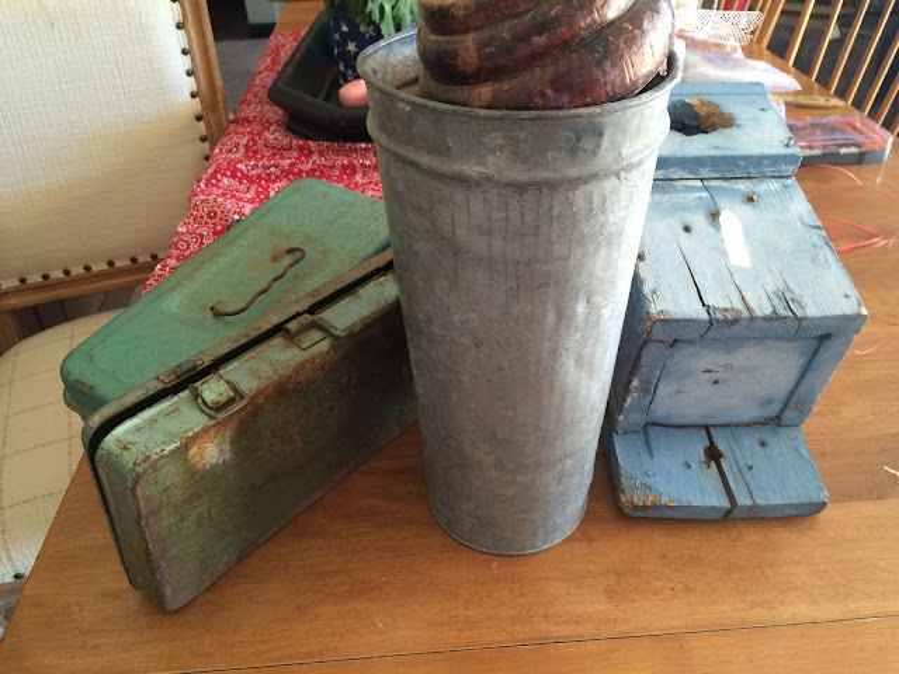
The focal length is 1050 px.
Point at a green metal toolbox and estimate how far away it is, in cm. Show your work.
Position in the image: (243, 386)
Edges: (121, 559), (378, 201)
Size in the image = sqrt((378 - 121)^2 + (559 - 201)^2) = 441 px
Physical size: about 34.2 cm
Distance = focal length * physical size / size in the image = 1050 * 34.2 / 441 = 81.4 cm
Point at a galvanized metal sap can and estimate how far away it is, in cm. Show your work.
Position in the image: (510, 288)
Edges: (506, 111), (519, 553)
Size in the image = sqrt((519 - 506)^2 + (553 - 111)^2) = 442 px
Physical size: about 29.2 cm
Distance = focal length * physical size / size in the image = 1050 * 29.2 / 442 = 69.4 cm
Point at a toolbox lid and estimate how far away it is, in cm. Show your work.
Position in the image: (228, 288)
Edges: (68, 392), (379, 201)
Size in the image = sqrt((379 - 68)^2 + (392 - 201)^2) = 365 px
Physical size: about 31.4 cm
Distance = focal length * physical size / size in the image = 1050 * 31.4 / 365 = 90.3 cm
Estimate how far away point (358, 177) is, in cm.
122.8
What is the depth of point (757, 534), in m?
0.840
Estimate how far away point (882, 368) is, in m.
0.965
